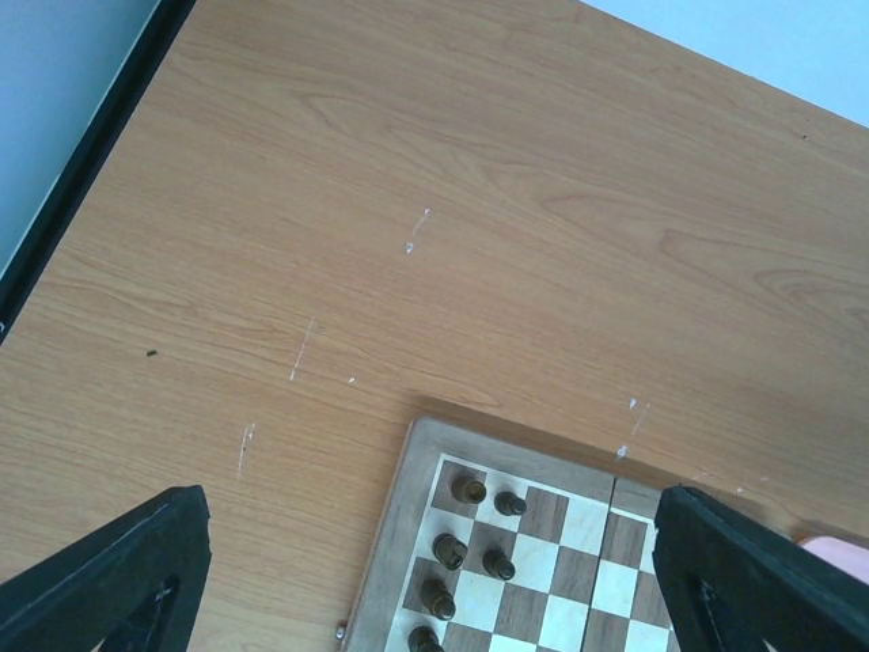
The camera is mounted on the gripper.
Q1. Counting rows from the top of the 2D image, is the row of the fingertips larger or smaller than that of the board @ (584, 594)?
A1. smaller

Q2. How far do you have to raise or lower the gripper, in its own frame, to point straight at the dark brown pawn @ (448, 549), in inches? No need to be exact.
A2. down by 7

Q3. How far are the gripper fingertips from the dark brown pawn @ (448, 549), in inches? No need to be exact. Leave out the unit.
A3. 9

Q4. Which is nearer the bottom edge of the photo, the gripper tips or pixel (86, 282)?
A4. the gripper tips

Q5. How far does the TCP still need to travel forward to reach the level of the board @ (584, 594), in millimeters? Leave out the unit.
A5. 165

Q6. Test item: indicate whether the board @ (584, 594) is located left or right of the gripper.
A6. right

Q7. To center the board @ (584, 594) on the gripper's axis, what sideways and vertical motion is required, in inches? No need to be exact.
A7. right by 4 and down by 9

